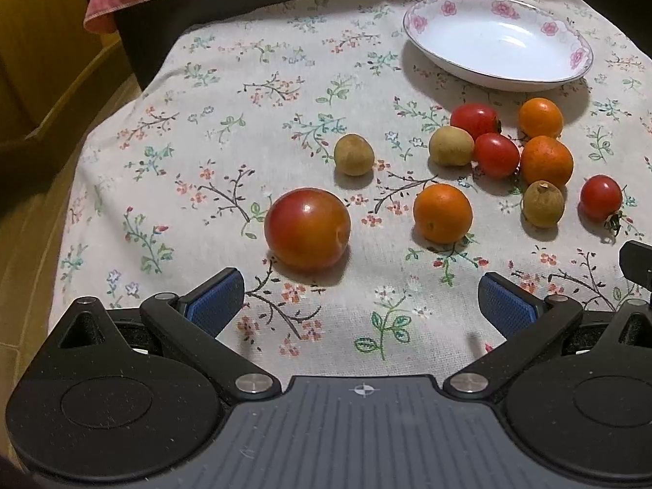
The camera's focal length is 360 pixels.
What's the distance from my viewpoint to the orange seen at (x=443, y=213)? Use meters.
~0.182 meters
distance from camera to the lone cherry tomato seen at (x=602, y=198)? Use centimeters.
~18.6 centimeters
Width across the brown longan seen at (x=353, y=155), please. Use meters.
~0.025 meters
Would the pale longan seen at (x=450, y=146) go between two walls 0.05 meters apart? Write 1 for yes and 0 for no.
1
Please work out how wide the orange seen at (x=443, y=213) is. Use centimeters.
~3.3 centimeters
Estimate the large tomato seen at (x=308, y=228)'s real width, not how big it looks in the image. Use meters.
~0.042 meters
